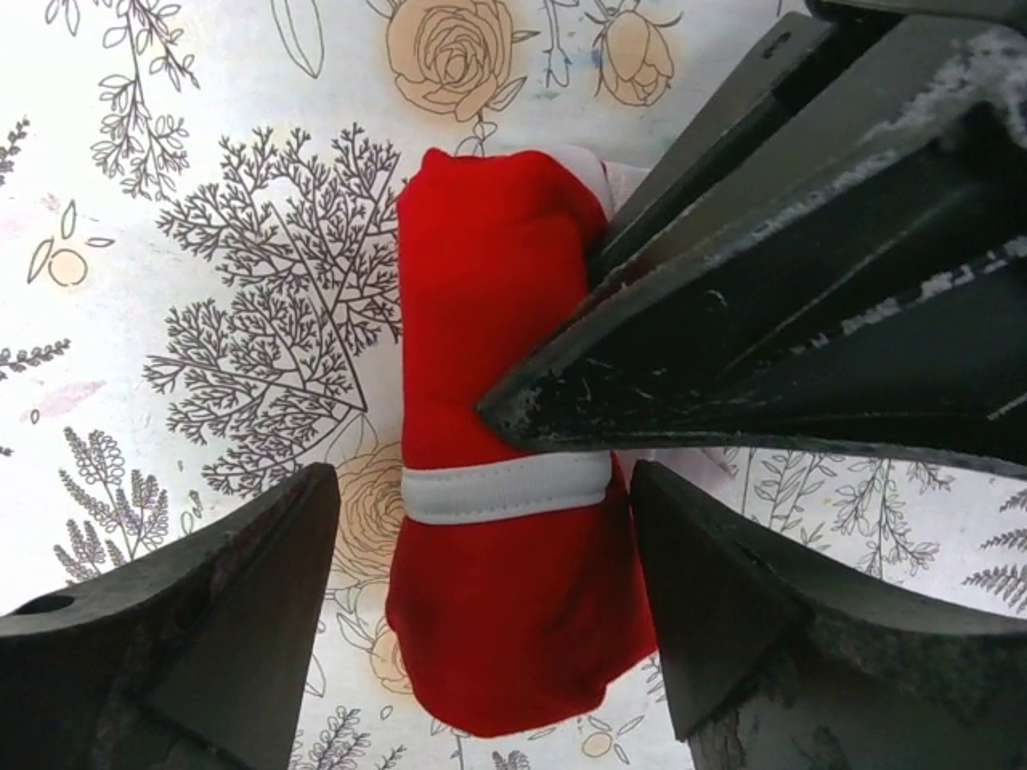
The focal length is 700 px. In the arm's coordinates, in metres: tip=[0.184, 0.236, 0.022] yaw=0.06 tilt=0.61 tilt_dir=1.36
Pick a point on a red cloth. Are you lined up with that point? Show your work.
Red cloth: at (515, 602)
Where the gripper would land if lowered straight down: (482, 478)
Error right in the picture ≈ 0.001 m
Error up in the picture ≈ -0.011 m
Picture right, in the arm's axes = (cos(yaw), sin(yaw)) = (cos(0.06), sin(0.06)) = (0.998, 0.060)
Picture up, in the arm's axes = (-sin(yaw), cos(yaw)) = (-0.060, 0.998)
Move = error right · picture right + error up · picture up = 0.001 · (0.998, 0.060) + (-0.011) · (-0.060, 0.998) = (0.002, -0.011) m
Target = tip + move = (0.184, 0.236) + (0.002, -0.011) = (0.186, 0.225) m
Distance to move = √(0.002² + (-0.011)²) = 0.011 m
Lined up (within 0.02 m)? 0.011 < 0.02, so yes
